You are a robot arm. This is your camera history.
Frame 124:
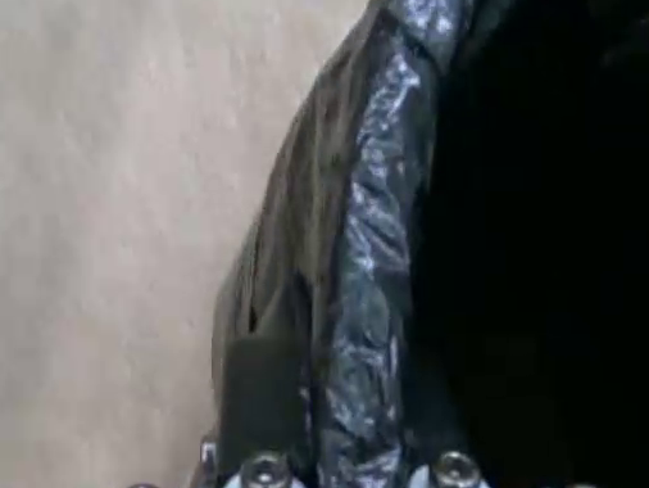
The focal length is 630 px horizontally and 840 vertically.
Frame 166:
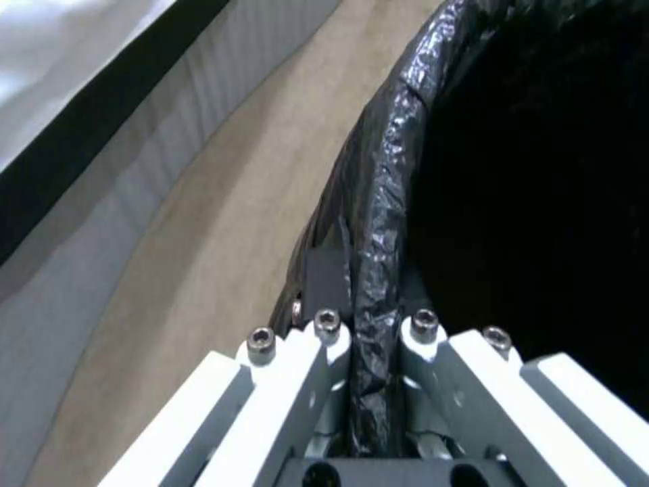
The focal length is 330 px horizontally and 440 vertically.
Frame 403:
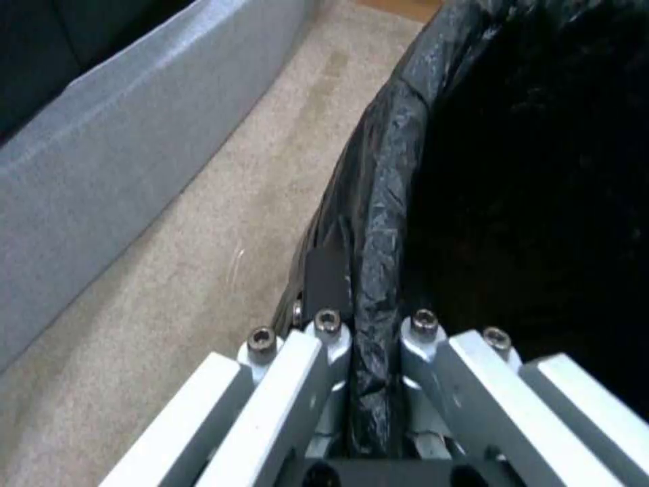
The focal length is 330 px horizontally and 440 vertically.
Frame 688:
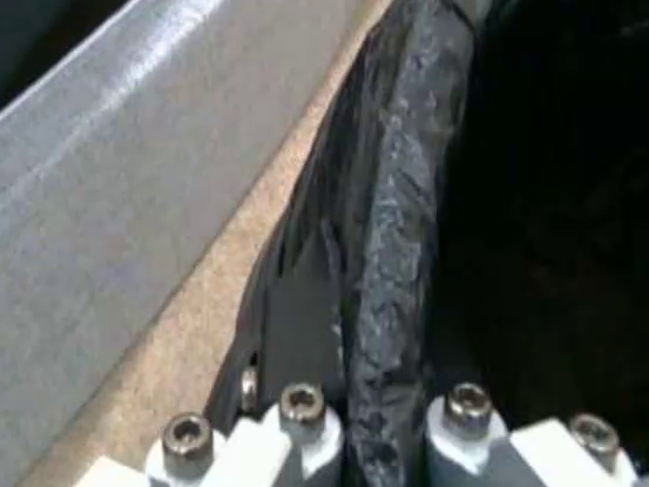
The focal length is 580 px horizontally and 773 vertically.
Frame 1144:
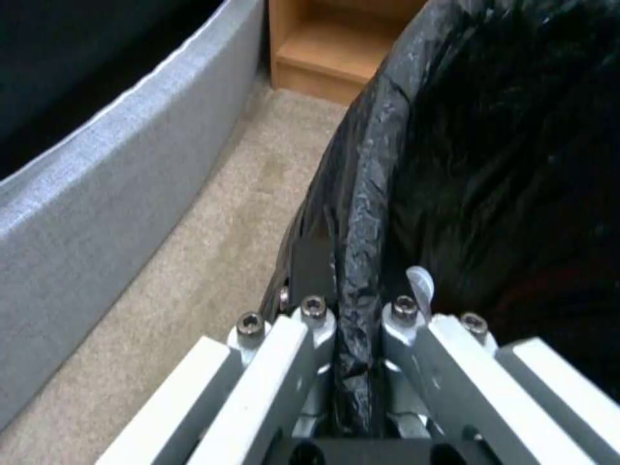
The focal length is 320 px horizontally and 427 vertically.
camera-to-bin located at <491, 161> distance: 19.5 centimetres.
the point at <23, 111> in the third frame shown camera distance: 32.8 centimetres.
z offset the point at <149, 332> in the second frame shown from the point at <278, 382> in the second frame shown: 41.1 centimetres.
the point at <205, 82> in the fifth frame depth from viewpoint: 49.1 centimetres.
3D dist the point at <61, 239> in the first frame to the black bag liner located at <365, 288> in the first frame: 28.2 centimetres.
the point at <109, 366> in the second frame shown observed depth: 46.2 centimetres.
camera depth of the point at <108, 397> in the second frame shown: 44.2 centimetres.
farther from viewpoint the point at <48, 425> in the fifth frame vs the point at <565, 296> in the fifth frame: The point at <48, 425> in the fifth frame.
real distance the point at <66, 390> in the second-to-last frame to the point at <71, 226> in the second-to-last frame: 10.5 centimetres.
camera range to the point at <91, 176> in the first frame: 35.4 centimetres.
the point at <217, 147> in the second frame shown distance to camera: 67.5 centimetres.
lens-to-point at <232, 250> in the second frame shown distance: 55.9 centimetres.
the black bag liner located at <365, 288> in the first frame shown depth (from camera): 10.1 centimetres.
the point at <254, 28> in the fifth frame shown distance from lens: 65.0 centimetres.
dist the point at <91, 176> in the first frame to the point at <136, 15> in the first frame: 9.0 centimetres.
